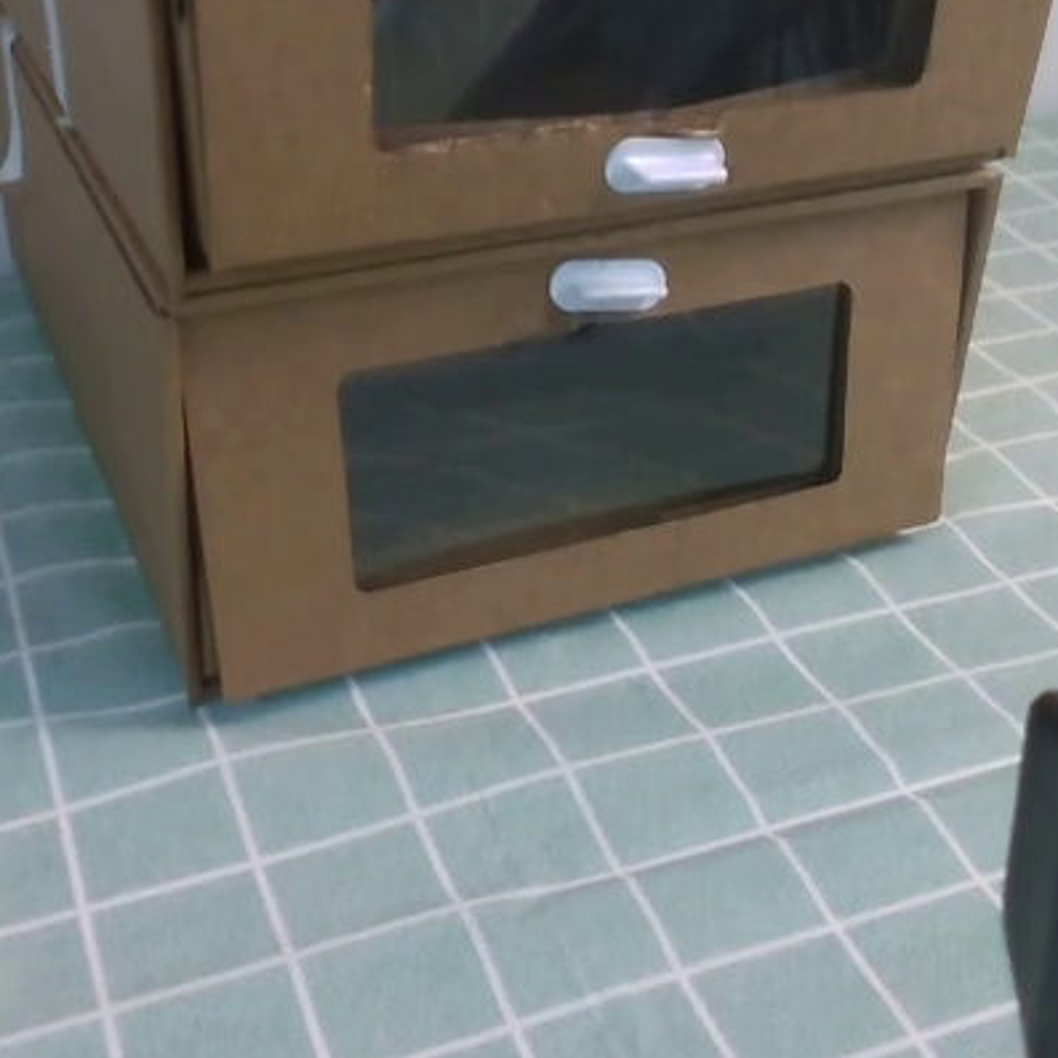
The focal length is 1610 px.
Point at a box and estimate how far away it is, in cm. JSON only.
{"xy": [387, 462], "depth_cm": 48.5}
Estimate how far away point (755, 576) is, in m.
0.56
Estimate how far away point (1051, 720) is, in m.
0.11
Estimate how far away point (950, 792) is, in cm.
48.1
